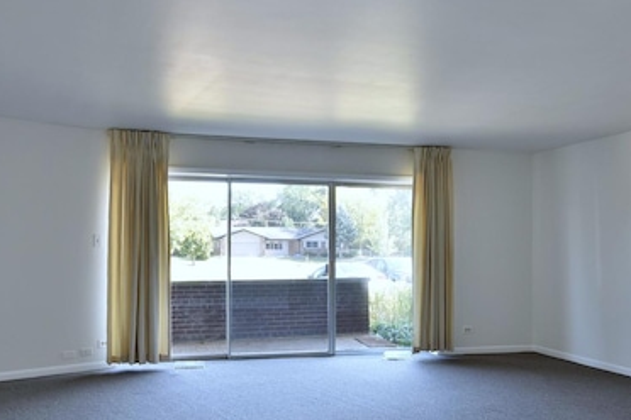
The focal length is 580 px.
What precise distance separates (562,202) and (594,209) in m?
0.51

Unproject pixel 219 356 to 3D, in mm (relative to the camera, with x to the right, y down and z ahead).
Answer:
(-1095, 1672, 6498)

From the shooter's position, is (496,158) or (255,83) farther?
(496,158)

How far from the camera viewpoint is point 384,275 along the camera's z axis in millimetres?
7285

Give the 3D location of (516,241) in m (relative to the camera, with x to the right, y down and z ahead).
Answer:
(2.53, 0.41, 7.67)

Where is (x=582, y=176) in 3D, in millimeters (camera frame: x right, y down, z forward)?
(3025, -362, 7010)

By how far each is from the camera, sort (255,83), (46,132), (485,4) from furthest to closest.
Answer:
(46,132) > (255,83) > (485,4)

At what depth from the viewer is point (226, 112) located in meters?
5.33

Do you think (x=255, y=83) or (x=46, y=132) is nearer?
(x=255, y=83)

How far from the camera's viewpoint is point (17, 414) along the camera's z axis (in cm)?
432

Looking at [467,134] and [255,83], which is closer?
[255,83]

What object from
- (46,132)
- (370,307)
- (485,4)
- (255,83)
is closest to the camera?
(485,4)

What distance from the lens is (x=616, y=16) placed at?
10.8ft

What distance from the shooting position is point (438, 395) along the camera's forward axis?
533 cm

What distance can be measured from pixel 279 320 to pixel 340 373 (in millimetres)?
1068

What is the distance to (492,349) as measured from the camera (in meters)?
7.44

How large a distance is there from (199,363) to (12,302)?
2.04m

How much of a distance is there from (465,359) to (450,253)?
4.17 ft

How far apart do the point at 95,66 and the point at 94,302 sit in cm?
284

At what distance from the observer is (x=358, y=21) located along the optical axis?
10.7 ft

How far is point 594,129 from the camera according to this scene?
6.28 meters

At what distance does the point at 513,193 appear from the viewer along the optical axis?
7.69 m

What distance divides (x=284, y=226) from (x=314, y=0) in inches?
162
